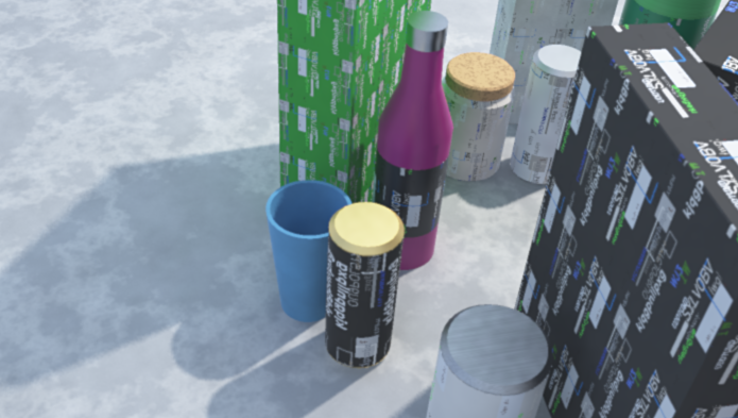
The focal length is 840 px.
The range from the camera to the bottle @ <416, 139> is 64.6cm.
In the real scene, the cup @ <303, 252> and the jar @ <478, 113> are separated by 24.3cm, point to point.
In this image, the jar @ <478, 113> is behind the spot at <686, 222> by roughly 34.6cm.
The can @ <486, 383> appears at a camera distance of 52.2cm.
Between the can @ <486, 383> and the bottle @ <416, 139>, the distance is 20.7cm.
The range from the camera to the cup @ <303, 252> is 62.5cm.
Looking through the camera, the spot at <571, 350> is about 58.6cm away.
